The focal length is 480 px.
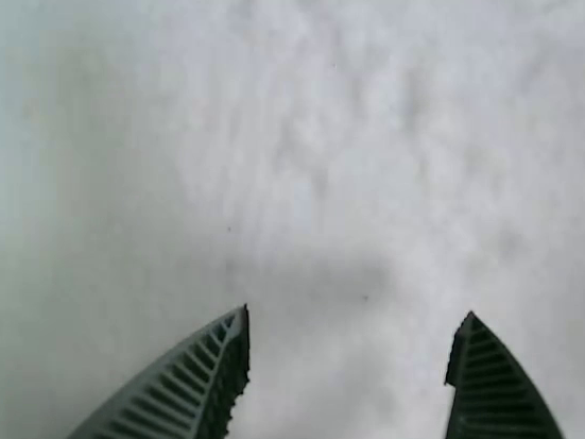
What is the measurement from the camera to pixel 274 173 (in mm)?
143

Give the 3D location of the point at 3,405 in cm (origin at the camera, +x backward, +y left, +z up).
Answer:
(-15.0, 9.2, -6.0)

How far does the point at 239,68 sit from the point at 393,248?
0.229 ft

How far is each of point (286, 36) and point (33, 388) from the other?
13.4cm

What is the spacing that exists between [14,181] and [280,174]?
8.7 cm

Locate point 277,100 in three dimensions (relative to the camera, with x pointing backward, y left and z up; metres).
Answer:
(-0.144, 0.004, 0.035)

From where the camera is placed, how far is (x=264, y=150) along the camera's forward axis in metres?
0.144

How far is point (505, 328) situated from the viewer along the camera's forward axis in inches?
5.35

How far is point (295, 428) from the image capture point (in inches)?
5.56

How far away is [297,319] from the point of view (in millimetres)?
142

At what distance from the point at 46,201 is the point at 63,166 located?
13 mm

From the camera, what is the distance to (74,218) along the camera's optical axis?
0.493ft

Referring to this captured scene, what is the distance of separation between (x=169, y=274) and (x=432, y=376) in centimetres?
8.2

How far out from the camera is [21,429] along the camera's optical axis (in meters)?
0.149

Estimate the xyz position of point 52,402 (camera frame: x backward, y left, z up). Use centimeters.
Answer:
(-14.7, 7.5, -5.7)

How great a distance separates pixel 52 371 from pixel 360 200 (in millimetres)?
109

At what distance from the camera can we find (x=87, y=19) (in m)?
0.151

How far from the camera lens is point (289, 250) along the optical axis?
0.467 feet
